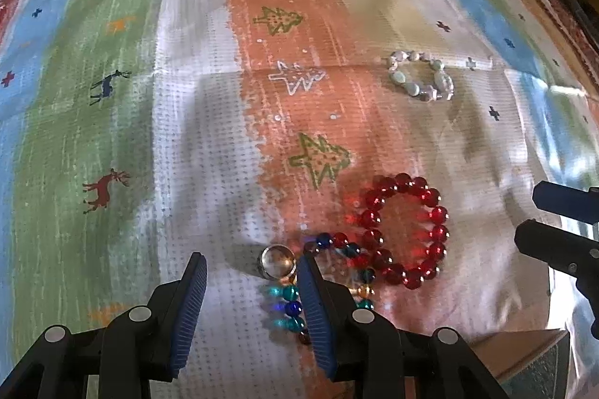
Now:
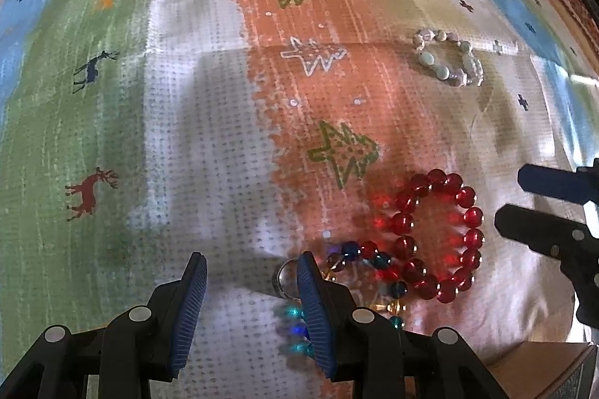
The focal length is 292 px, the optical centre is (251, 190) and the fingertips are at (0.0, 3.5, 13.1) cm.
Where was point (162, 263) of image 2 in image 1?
[165, 247]
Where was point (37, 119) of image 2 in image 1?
[57, 125]
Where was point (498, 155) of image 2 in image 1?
[466, 161]
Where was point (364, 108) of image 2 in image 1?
[339, 122]
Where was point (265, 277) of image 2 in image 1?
[251, 259]
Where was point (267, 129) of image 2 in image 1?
[255, 139]
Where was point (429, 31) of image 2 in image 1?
[403, 53]
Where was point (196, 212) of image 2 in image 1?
[195, 207]
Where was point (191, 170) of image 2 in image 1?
[191, 172]
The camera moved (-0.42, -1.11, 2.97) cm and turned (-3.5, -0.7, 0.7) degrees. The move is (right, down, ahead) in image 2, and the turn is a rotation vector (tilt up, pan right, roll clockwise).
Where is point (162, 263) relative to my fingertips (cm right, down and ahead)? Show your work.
Same point in image 1: (165, 247)
Lens distortion: small
Corrected for the turn = (165, 247) rotated by (3.5, 0.7, -0.7) degrees = (170, 230)
Parallax in y = 230 - 263 = -33 px
Pixels from centre = 230 - 190 = 40 px
Depth = (focal length × move down - pixels from centre × move ahead) / parallax = (292 × (-1.11) - 40 × 2.97) / (-33) = (-324.12 - 118.8) / (-33) = -442.92 / (-33) = 13.4 cm
Right of the camera ≈ -4.3 cm
Down from the camera ≈ 3.5 cm
Offset = (right, down, depth) - fingertips = (-4.3, 3.5, 13.4) - (0.0, 3.5, 13.1) = (-4.3, 0.0, 0.3) cm
Between the fingers? maybe
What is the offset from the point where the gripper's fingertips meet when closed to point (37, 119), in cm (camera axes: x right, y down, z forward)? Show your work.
Same point in image 1: (57, 125)
Lens distortion: too large to triangulate
Estimated depth ≈ 15.1 cm
Right of the camera ≈ -14.1 cm
Down from the camera ≈ -4.7 cm
Offset = (right, down, depth) - fingertips = (-14.1, -4.7, 15.1) - (0.0, 3.5, 13.1) = (-14.1, -8.2, 2.0) cm
Between the fingers? no
